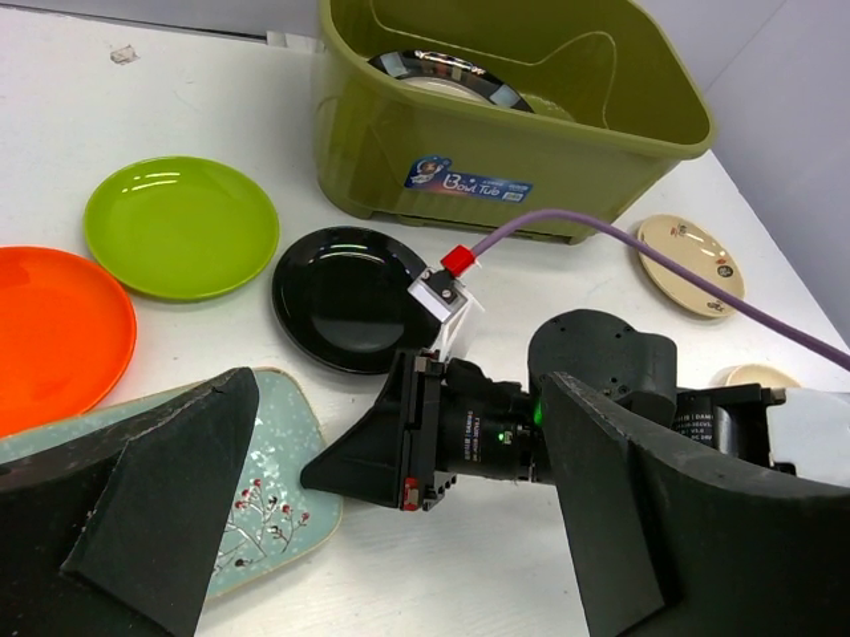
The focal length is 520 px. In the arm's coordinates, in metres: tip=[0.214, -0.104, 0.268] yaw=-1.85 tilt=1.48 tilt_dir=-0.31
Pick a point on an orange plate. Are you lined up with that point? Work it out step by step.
Orange plate: at (67, 315)
Spot straight below the gripper: (285, 542)
Offset right in the picture ~ -0.179 m
Offset up in the picture ~ 0.145 m
Picture right, in the arm's axes = (cos(yaw), sin(yaw)) = (cos(-1.85), sin(-1.85)) = (-0.276, -0.961)
Picture up, in the arm's axes = (-sin(yaw), cos(yaw)) = (0.961, -0.276)
Move = offset right * picture right + offset up * picture up = -0.179 * (-0.276, -0.961) + 0.145 * (0.961, -0.276) = (0.189, 0.132) m
Target = tip + move = (0.214, -0.104) + (0.189, 0.132) = (0.403, 0.028) m
Length of the move = sqrt(0.189**2 + 0.132**2) = 0.231 m
Lined up (within 0.02 m)? 0.231 >= 0.02, so no
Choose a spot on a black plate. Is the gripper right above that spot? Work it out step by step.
Black plate: at (343, 304)
Spot straight below the gripper: (285, 542)
Offset right in the picture ~ 0.022 m
Offset up in the picture ~ 0.199 m
Picture right, in the arm's axes = (cos(yaw), sin(yaw)) = (cos(-1.85), sin(-1.85)) = (-0.276, -0.961)
Picture up, in the arm's axes = (-sin(yaw), cos(yaw)) = (0.961, -0.276)
Move = offset right * picture right + offset up * picture up = 0.022 * (-0.276, -0.961) + 0.199 * (0.961, -0.276) = (0.185, -0.076) m
Target = tip + move = (0.214, -0.104) + (0.185, -0.076) = (0.399, -0.180) m
Length of the move = sqrt(0.185**2 + (-0.076)**2) = 0.200 m
Lined up (within 0.02 m)? 0.200 >= 0.02, so no
